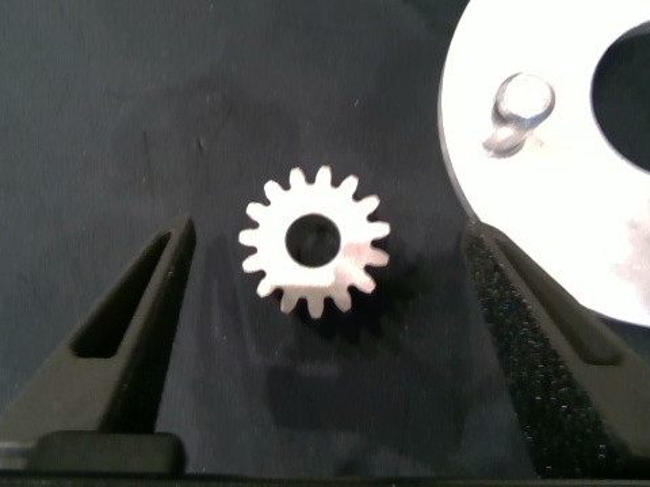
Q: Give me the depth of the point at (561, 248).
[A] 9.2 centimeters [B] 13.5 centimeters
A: [B] 13.5 centimeters
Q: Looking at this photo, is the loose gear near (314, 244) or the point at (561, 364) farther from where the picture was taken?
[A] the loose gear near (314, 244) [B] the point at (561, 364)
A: [A] the loose gear near (314, 244)
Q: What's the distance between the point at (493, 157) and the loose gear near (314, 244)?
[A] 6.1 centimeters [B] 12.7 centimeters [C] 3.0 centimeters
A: [A] 6.1 centimeters
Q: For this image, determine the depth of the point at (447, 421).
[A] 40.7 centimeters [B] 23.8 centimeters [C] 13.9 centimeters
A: [C] 13.9 centimeters
